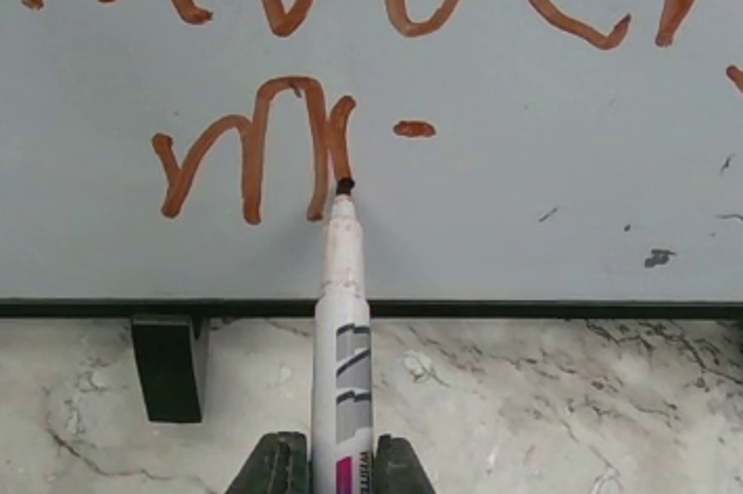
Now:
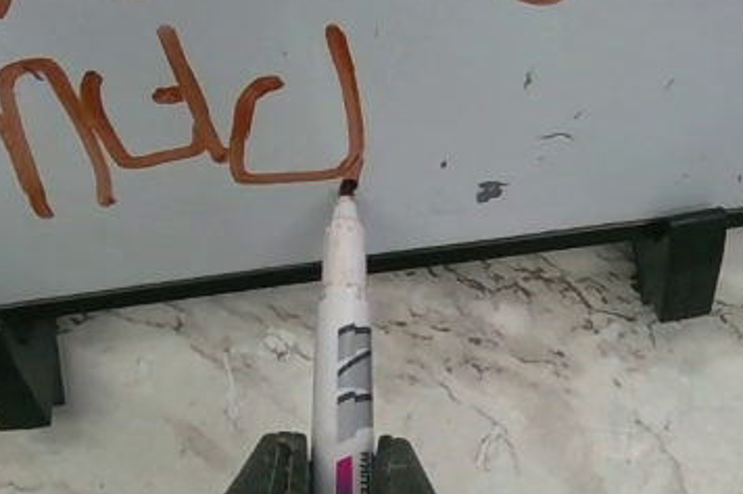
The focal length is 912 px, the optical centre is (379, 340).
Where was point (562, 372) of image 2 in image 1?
[673, 423]
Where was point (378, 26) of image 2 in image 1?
[616, 96]
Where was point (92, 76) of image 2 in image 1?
[347, 100]
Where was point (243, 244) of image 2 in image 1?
[425, 271]
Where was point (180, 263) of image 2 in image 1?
hidden
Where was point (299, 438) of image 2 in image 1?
on the gripper
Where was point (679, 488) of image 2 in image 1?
out of view
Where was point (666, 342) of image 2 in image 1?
out of view
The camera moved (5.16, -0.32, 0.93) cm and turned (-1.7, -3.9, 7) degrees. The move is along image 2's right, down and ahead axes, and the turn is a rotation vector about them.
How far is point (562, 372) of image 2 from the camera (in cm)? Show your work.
Match in image 1: (673, 423)
Lens distortion: small
With the camera's turn undone = (673, 423) rotated by (1.7, 3.9, -7) degrees = (749, 356)
Disparity in x = 749 - 562 = 187 px
Pixels from centre = 749 - 379 = 370 px
Depth = (focal length * move right - pixels from centre * move ahead) / disparity = (912 * 5.16 - 370 * 0.93) / 187 = (4705.92 - 344.1) / 187 = 4361.82 / 187 = 23.3 cm
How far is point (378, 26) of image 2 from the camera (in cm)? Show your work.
Match in image 1: (616, 96)
Lens distortion: small
With the camera's turn undone = (616, 96) rotated by (1.7, 3.9, -7) degrees = (651, 30)
Disparity in x = 651 - 378 = 273 px
Pixels from centre = 651 - 379 = 272 px
Depth = (focal length * move right - pixels from centre * move ahead) / disparity = (912 * 5.16 - 272 * 0.93) / 273 = (4705.92 - 252.96) / 273 = 4452.96 / 273 = 16.3 cm
